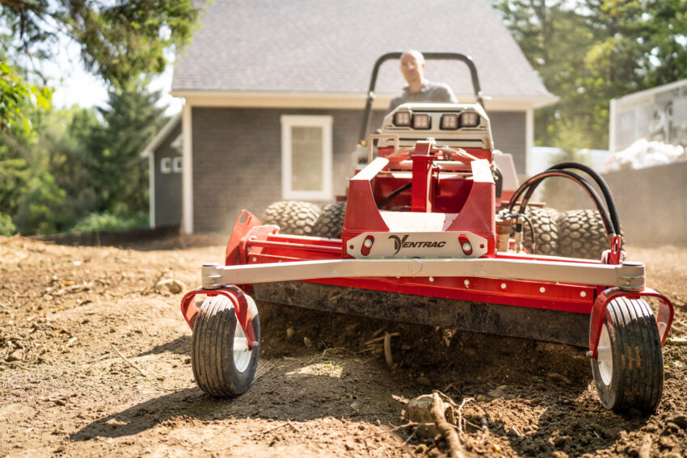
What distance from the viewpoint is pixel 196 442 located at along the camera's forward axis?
280 centimetres

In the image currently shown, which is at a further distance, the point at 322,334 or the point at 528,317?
the point at 322,334

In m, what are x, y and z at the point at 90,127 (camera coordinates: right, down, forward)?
(-13.81, -5.55, 35.88)

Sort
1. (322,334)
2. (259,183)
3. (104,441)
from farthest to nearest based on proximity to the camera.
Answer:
(259,183), (322,334), (104,441)

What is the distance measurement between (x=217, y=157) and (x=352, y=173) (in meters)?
8.39

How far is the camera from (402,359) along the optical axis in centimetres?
410

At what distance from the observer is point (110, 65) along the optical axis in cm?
986

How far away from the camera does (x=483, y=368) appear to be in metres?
3.91

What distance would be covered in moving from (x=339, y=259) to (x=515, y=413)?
1120 mm

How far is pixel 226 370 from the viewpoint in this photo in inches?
125

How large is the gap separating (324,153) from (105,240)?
6.46m

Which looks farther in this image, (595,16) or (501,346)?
(595,16)

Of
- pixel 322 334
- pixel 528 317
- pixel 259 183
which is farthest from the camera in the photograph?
pixel 259 183

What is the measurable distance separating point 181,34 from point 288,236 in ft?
22.3

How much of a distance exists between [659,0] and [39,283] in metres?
31.4

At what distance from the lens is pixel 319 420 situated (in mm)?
3035

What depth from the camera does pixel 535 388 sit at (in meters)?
3.52

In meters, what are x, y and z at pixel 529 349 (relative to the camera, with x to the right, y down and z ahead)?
(1.14, 0.74, 4.04)

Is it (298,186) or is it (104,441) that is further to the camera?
(298,186)

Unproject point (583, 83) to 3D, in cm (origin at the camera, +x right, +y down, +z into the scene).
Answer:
(1208, -731, 3306)

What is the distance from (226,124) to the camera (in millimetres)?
14078

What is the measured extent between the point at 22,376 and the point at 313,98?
1082cm

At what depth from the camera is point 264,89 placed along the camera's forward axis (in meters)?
13.8
